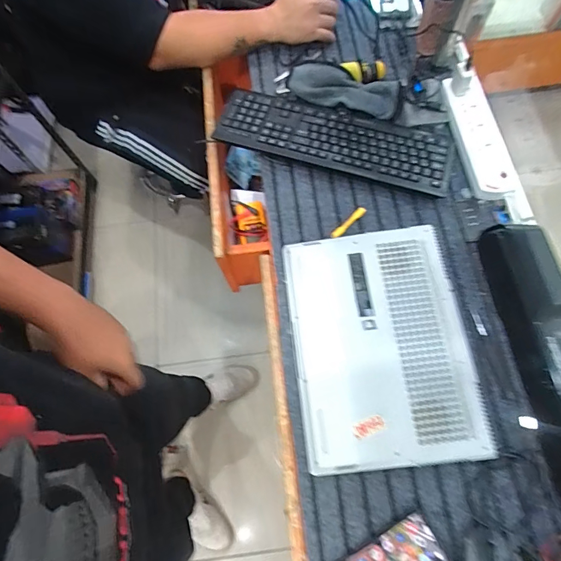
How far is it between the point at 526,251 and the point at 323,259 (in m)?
0.305

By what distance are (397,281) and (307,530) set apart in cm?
38.5

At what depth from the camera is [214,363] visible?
138.5cm

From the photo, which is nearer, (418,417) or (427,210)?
(418,417)

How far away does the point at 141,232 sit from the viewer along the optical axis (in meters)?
1.591

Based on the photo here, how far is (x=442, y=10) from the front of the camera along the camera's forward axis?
69.7 cm

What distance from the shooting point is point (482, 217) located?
663mm

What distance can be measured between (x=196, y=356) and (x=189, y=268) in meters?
0.365

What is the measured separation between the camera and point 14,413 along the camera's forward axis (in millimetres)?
231

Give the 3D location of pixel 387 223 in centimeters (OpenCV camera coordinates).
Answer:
(19.3, -10.3, 67.5)

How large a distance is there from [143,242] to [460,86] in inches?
50.29

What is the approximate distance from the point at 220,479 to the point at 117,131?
1118 millimetres

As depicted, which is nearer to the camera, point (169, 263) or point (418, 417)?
point (418, 417)

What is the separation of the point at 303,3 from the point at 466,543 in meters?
0.952

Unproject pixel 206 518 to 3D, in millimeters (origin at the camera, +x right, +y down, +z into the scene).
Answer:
(-230, 741, 1165)

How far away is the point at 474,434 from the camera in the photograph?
51.9 cm

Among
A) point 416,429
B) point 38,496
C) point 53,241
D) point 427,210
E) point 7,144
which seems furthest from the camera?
point 7,144

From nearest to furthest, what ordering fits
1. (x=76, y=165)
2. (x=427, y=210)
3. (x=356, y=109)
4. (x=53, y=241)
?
(x=427, y=210)
(x=356, y=109)
(x=53, y=241)
(x=76, y=165)

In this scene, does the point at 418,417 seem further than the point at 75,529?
Yes

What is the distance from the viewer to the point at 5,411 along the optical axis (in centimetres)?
22.5

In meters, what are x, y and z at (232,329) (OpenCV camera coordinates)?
(-0.181, 0.186, 1.423)

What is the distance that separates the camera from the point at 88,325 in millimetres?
419

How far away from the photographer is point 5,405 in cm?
22.6
